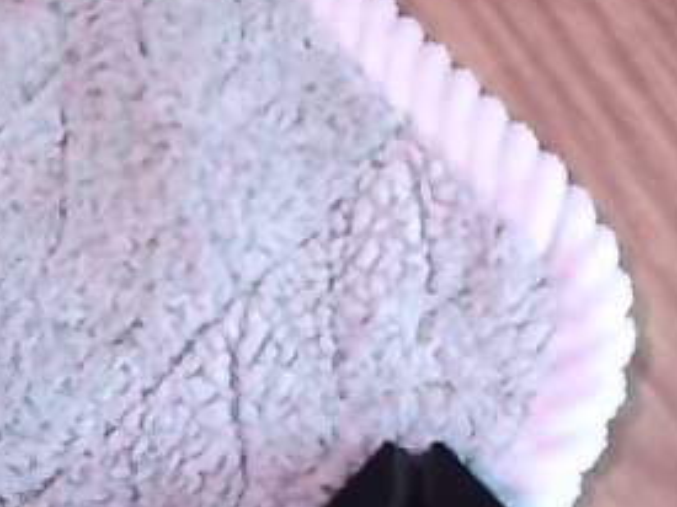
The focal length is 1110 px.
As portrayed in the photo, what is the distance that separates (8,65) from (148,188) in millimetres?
28

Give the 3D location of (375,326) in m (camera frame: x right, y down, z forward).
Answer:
(0.005, 0.009, 0.138)

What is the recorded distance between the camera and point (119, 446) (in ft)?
0.453

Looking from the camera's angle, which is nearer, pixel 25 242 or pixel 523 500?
pixel 523 500

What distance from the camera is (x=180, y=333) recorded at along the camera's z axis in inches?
5.58

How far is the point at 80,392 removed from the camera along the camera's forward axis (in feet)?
0.463

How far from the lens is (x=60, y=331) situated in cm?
14.4

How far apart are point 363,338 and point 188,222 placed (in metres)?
0.028

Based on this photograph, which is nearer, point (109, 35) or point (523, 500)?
point (523, 500)

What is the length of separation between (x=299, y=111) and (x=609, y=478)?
6.2 centimetres

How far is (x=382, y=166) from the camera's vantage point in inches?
5.72

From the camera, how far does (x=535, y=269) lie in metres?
0.138

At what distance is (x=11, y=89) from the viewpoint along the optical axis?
0.511ft

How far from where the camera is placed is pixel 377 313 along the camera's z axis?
0.138 meters

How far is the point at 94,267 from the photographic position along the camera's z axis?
14.6cm

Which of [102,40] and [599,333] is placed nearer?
[599,333]

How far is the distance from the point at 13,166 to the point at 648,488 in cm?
9.2

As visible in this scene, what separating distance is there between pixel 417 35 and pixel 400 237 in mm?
30

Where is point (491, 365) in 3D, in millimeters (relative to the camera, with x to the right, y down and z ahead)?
(18, 14, 134)

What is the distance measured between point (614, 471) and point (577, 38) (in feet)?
0.193

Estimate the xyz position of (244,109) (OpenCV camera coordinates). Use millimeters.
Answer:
(-13, -19, 151)
